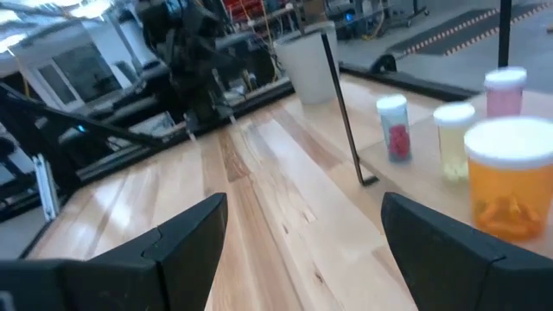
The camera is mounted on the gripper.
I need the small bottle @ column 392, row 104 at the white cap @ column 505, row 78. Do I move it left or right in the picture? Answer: Right.
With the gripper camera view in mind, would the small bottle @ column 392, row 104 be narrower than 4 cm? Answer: Yes.
